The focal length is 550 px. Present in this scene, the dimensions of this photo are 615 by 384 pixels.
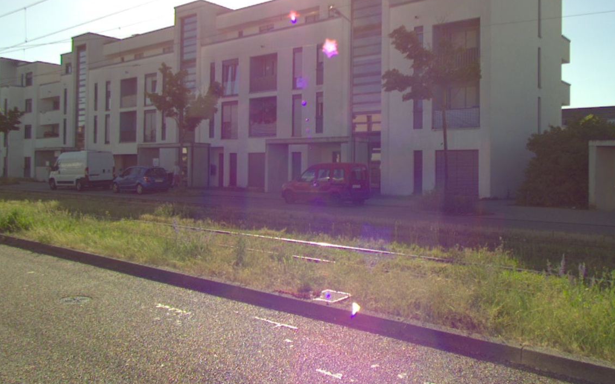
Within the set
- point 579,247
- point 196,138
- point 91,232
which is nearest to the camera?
point 91,232

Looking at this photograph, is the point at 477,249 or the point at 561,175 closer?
the point at 477,249

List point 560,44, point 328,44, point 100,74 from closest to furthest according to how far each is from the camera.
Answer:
point 328,44 → point 560,44 → point 100,74

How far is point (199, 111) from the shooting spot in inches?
1115

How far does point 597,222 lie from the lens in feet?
54.7

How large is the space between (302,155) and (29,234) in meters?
23.2

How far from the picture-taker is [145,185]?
30.0m

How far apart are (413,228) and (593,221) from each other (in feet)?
22.1

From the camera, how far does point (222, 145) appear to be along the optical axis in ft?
122

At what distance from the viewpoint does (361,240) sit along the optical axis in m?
10.8

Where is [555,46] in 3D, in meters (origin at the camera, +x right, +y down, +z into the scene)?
(15.34, -8.80, 33.34)

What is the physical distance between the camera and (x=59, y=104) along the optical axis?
179 ft

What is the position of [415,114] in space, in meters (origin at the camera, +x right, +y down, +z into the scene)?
(5.52, -3.90, 27.80)

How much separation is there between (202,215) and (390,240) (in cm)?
745

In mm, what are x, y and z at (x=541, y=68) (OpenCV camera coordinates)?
(13588, -6942, 31251)

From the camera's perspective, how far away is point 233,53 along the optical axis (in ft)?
119

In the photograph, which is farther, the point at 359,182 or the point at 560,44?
the point at 560,44

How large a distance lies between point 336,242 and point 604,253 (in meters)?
4.92

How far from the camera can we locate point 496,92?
25847 millimetres

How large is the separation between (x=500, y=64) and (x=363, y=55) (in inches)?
288

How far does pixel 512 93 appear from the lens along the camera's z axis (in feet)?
90.4

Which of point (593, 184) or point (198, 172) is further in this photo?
point (198, 172)

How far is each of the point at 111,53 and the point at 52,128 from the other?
15.7m
